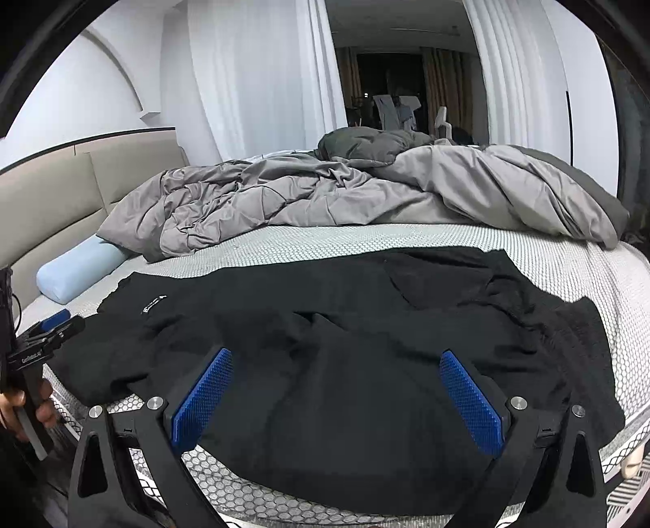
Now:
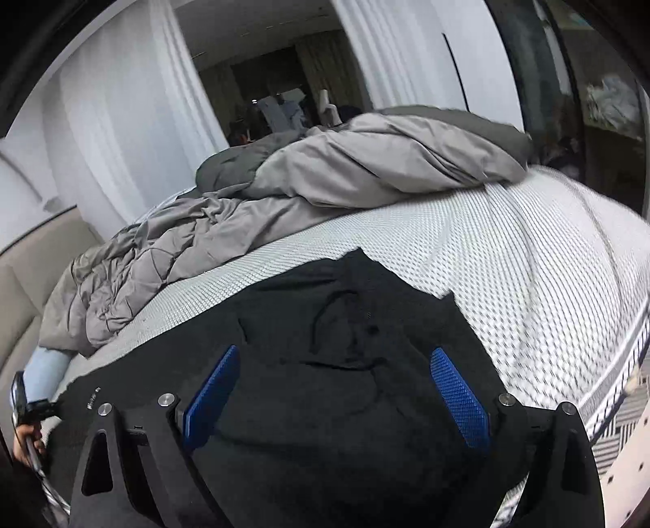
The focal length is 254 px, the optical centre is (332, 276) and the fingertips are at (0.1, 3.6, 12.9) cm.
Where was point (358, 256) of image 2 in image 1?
[502, 256]
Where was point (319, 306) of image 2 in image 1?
[475, 281]
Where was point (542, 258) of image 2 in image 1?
[624, 311]
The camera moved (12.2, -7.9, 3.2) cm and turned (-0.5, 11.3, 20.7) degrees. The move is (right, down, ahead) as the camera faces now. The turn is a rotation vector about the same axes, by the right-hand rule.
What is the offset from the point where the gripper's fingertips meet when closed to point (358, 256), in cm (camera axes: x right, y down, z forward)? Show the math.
In image 1: (502, 256)
Lens distortion: too large to triangulate
Depth by eye ≈ 32.4 cm
Right of the camera = (x − centre x) × depth ÷ focal length = (358 − 332) × 32.4 ÷ 254 = 3.3 cm
Down from the camera = (y − centre y) × depth ÷ focal length = (256 − 276) × 32.4 ÷ 254 = -2.6 cm
From the fingertips = (right, down, depth) − fingertips = (3.3, -2.6, 32.4) − (0.1, 3.6, 12.9) = (3.2, -6.2, 19.5) cm
Between the fingers? no
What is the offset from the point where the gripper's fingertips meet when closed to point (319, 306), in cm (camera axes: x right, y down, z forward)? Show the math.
In image 1: (475, 281)
Lens distortion: too large to triangulate
Depth by eye ≈ 27.6 cm
Right of the camera = (x − centre x) × depth ÷ focal length = (319 − 332) × 27.6 ÷ 254 = -1.4 cm
Down from the camera = (y − centre y) × depth ÷ focal length = (306 − 276) × 27.6 ÷ 254 = 3.3 cm
From the fingertips = (right, down, depth) − fingertips = (-1.4, 3.3, 27.6) − (0.1, 3.6, 12.9) = (-1.5, -0.3, 14.7) cm
Between the fingers? no
